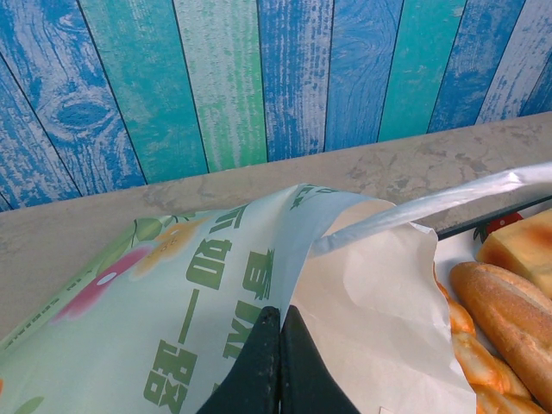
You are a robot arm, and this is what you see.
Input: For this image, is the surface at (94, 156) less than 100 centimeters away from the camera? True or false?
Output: True.
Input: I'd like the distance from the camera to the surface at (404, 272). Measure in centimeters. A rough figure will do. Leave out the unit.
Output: 14
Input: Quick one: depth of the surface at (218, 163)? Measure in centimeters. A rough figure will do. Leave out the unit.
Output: 52
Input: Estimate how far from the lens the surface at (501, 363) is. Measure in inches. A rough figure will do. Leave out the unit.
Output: 11
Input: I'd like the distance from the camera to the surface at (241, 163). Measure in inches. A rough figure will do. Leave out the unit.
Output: 21
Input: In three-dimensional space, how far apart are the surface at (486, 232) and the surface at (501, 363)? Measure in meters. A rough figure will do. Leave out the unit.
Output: 0.16
